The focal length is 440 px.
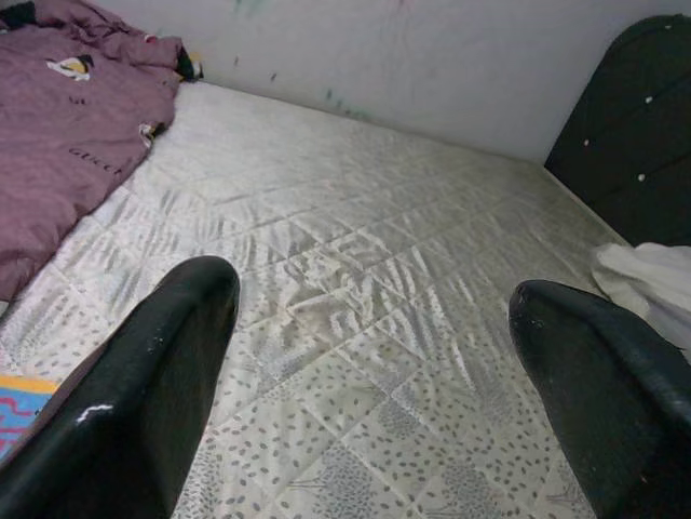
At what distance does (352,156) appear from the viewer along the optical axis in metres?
1.18

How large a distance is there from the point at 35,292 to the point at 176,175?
1.219 feet

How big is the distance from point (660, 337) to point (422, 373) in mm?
550

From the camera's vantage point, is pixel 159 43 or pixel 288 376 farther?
pixel 159 43

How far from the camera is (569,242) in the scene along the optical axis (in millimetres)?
1122

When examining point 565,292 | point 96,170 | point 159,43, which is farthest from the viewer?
point 159,43

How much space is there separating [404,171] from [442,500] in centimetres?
88.8

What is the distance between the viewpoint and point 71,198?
668mm

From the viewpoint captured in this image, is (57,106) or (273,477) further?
(57,106)

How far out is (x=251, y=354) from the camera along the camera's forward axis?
0.54m

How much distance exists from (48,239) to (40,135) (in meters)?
0.31

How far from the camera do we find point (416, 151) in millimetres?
1350

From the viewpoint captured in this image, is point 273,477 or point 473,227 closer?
point 273,477

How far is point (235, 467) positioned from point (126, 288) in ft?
0.94

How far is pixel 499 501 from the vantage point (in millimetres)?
474

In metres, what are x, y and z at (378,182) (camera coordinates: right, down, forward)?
(0.074, -0.190, 1.082)

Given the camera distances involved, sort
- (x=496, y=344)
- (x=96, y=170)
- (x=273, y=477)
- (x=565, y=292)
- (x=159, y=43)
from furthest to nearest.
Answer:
(x=159, y=43) > (x=96, y=170) > (x=496, y=344) > (x=273, y=477) > (x=565, y=292)

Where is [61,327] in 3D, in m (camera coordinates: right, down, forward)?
(-0.331, 0.078, 0.503)

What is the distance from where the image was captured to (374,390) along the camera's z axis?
1.803 ft

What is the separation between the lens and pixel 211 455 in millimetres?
430

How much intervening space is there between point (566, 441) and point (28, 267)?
24.88 inches

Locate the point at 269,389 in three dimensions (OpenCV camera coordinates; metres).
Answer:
(-0.092, 0.152, 0.509)

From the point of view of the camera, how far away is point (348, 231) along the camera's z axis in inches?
33.28
